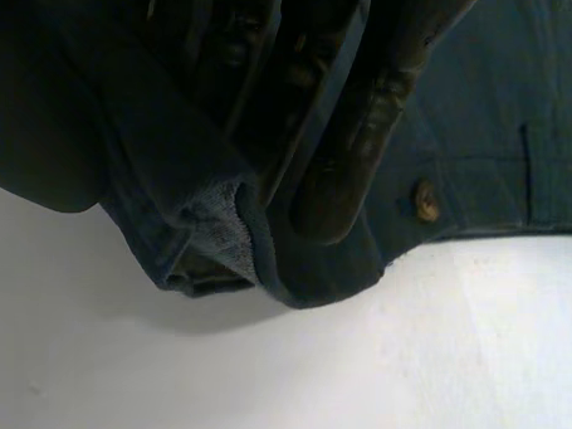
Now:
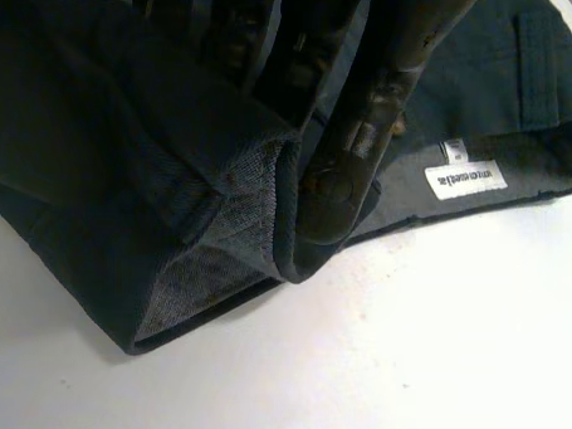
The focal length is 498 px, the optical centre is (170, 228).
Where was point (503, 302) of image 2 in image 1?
[522, 321]
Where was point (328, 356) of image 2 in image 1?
[342, 336]
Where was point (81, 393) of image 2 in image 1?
[141, 326]
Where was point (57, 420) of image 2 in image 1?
[122, 342]
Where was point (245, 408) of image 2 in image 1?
[264, 362]
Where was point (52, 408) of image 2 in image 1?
[120, 332]
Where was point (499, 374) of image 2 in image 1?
[499, 382]
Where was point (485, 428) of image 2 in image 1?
[472, 423]
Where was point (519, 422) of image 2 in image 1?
[507, 425]
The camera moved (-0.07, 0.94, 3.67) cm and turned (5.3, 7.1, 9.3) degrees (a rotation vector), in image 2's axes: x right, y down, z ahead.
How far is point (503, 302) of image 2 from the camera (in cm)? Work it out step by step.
Same point in image 1: (522, 321)
Lens distortion: too large to triangulate
Estimated depth ≈ 22.8 cm
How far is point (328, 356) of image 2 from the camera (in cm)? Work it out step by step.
Same point in image 1: (342, 336)
Lens distortion: small
Without the rotation = (342, 336) rotated by (-5.3, -7.1, -9.3) degrees = (297, 356)
Shift in x = 297 − 328 = -31 px
Pixels from centre = 297 − 170 = 127 px
Depth = (focal length × move right − pixels from centre × move ahead) / shift = (498 × (-0.07) − 127 × 3.67) / (-31) = (-34.86 − 466.09) / (-31) = -500.95 / (-31) = 16.2 cm
